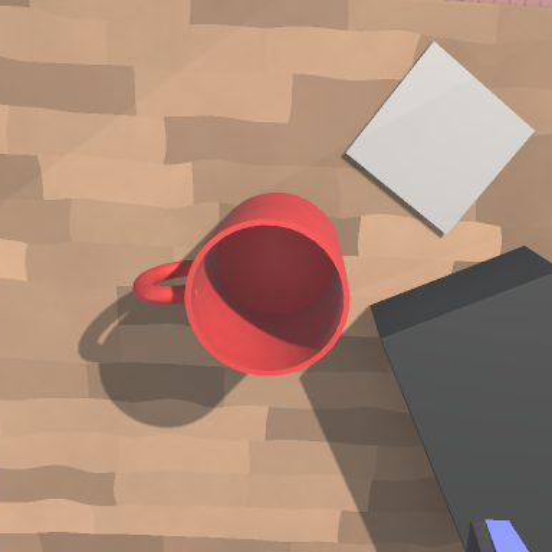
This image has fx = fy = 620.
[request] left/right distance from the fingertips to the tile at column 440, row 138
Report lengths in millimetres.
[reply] Right 95 millimetres.
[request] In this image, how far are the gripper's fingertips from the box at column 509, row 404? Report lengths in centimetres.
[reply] Roughly 30.8 centimetres.
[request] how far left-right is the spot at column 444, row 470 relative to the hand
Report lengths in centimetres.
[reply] Right 9.6 centimetres.
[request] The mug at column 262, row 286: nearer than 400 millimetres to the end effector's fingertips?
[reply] Yes.
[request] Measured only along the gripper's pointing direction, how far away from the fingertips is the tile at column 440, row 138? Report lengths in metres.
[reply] Roughly 0.317 metres.
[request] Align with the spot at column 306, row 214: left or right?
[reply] Right.
